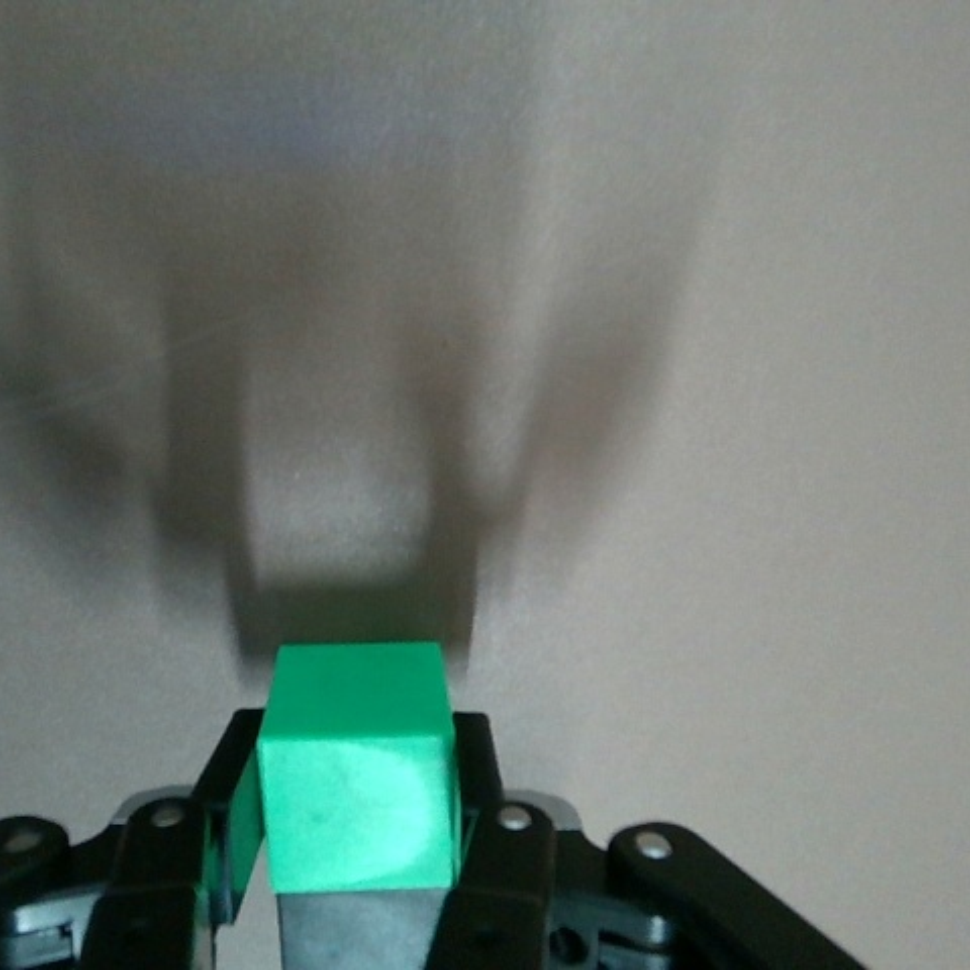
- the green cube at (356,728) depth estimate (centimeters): 13.9
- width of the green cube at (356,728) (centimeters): 3.4
